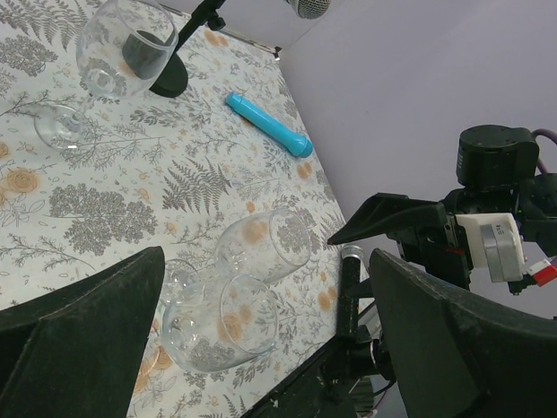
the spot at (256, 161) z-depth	71.0 cm.
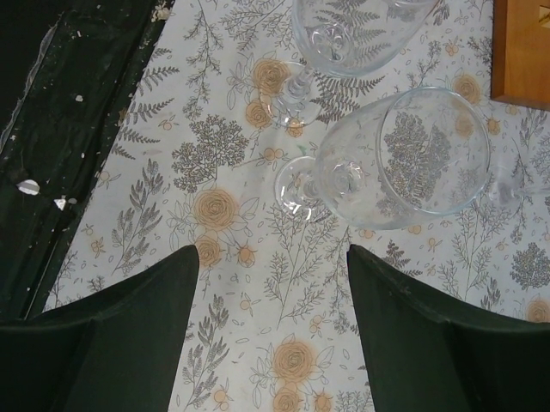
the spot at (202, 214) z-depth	32.5 cm.
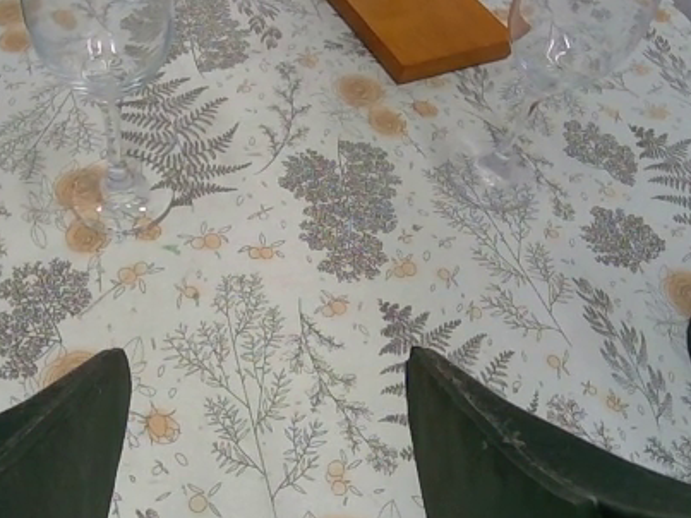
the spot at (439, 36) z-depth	59.3 cm.
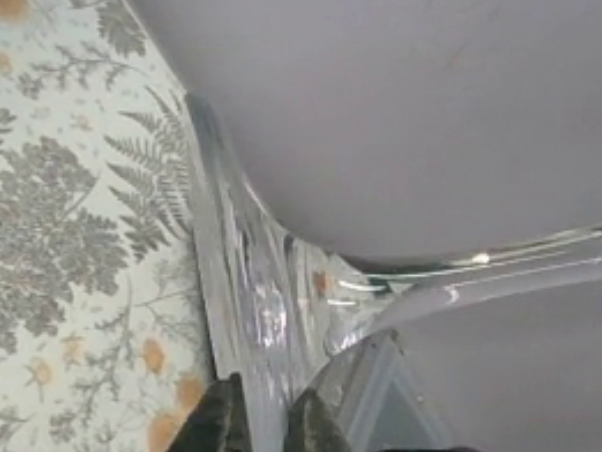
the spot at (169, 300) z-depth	61.1 cm.
